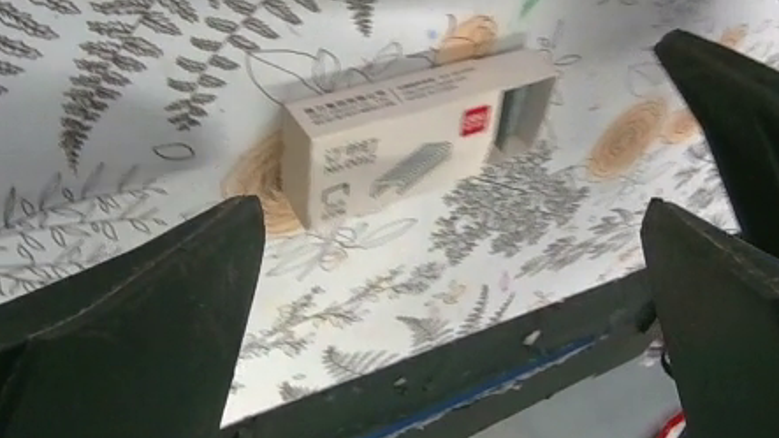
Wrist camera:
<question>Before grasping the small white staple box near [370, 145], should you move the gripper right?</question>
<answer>No</answer>
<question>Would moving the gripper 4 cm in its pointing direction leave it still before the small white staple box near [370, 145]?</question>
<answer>No</answer>
